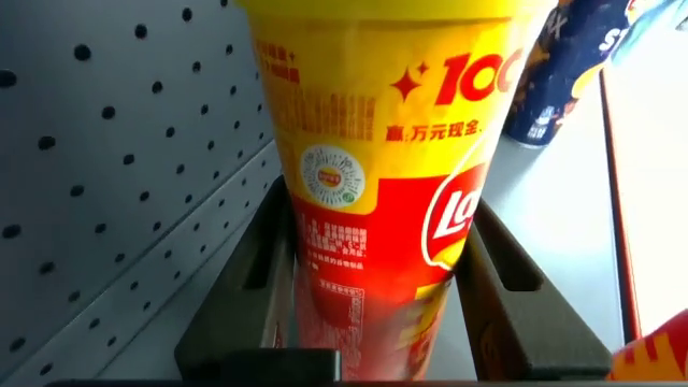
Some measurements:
(1) Camera distance of the surface at (401, 204)?
[A] 0.068 m
[B] 0.032 m
[C] 0.145 m
Solution: A
(2) Camera distance of the surface at (527, 181)?
[A] 0.178 m
[B] 0.341 m
Solution: B
(3) Camera distance of the surface at (88, 276)?
[A] 0.132 m
[B] 0.186 m
[C] 0.262 m
[D] 0.368 m
Solution: B
(4) Camera distance of the surface at (307, 145)?
[A] 0.039 m
[B] 0.067 m
Solution: B
(5) Camera distance of the surface at (156, 331)?
[A] 0.218 m
[B] 0.131 m
[C] 0.079 m
[D] 0.048 m
Solution: A
